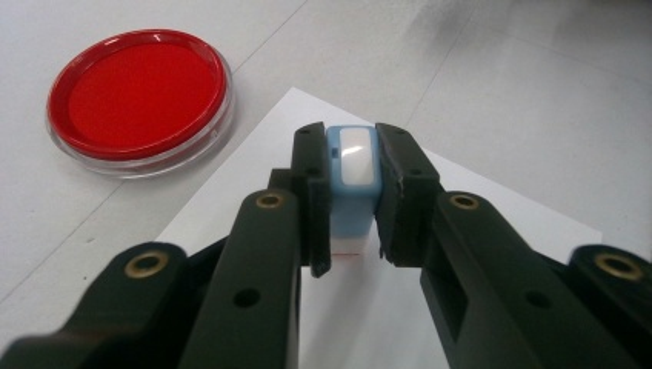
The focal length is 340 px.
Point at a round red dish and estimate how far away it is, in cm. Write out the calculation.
Location: (139, 91)
Edge pixels: (50, 117), (229, 73)
Size in the image = √((229 - 50)² + (117 - 73)²) = 184 px
Physical size ≈ 7.6 cm
Distance = focal length × physical size / size in the image = 340 × 7.6 / 184 = 14.0 cm
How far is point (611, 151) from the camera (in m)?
0.155
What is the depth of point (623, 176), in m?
0.149
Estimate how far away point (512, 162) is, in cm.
15.1
